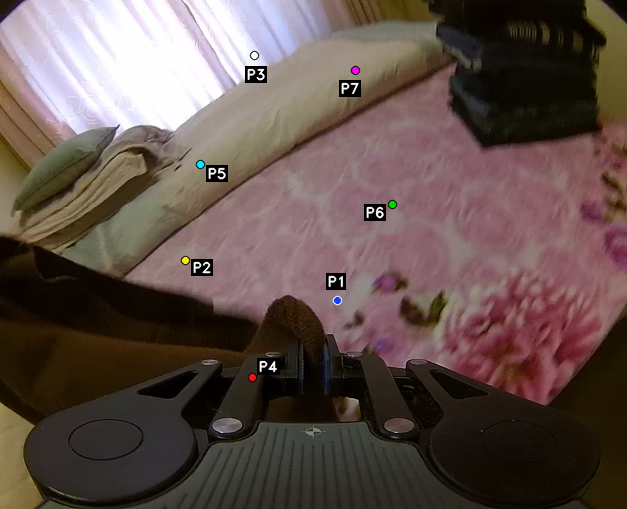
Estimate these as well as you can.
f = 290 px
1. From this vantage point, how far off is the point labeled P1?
45.2 centimetres
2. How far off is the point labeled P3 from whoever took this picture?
151.5 centimetres
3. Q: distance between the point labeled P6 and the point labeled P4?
48.1 centimetres
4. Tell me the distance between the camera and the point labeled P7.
67.7 centimetres
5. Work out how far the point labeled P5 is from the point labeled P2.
27.3 centimetres
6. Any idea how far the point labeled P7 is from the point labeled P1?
66.8 centimetres
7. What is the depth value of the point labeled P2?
70.7 centimetres
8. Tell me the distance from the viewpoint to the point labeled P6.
50.6 centimetres
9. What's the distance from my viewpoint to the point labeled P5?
72.6 centimetres
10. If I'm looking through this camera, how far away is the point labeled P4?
7.9 centimetres
